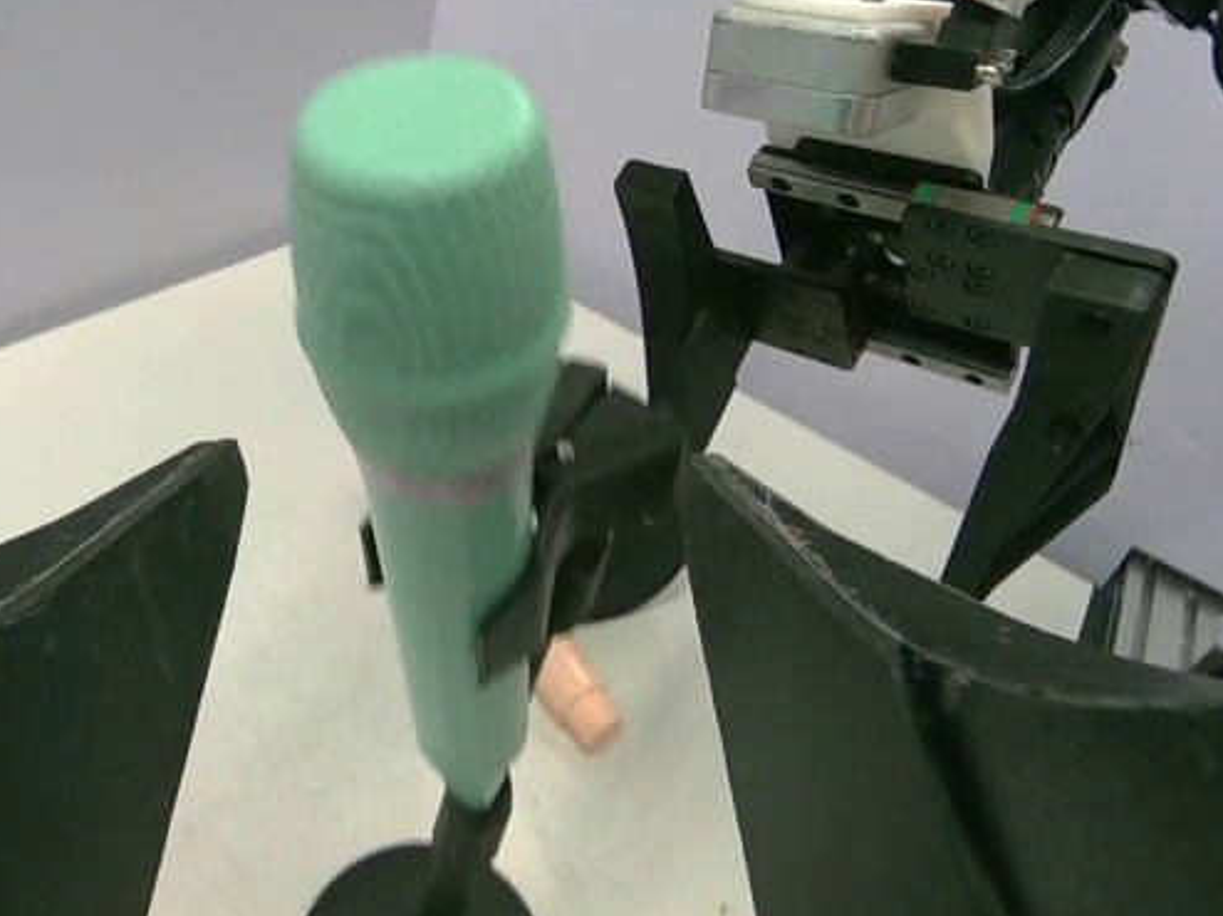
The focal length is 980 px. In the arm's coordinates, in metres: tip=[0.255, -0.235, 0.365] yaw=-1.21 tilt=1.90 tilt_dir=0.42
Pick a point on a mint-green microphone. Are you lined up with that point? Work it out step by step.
Mint-green microphone: pixel (432, 498)
Spot straight below the gripper: (457, 469)
Error right in the picture ~ -0.003 m
Error up in the picture ~ 0.013 m (as if seen from straight overhead; perspective puts the point's pixel below the landing spot)
Picture right, in the arm's axes = (cos(yaw), sin(yaw)) = (cos(-1.21), sin(-1.21)) = (0.353, -0.936)
Picture up, in the arm's axes = (-sin(yaw), cos(yaw)) = (0.936, 0.353)
Move = error right * picture right + error up * picture up = -0.003 * (0.353, -0.936) + 0.013 * (0.936, 0.353) = (0.011, 0.007) m
Target = tip + move = (0.255, -0.235) + (0.011, 0.007) = (0.266, -0.228) m
Length of the move = sqrt(0.011**2 + 0.007**2) = 0.013 m
Lined up (within 0.02 m)? 0.013 < 0.02, so yes
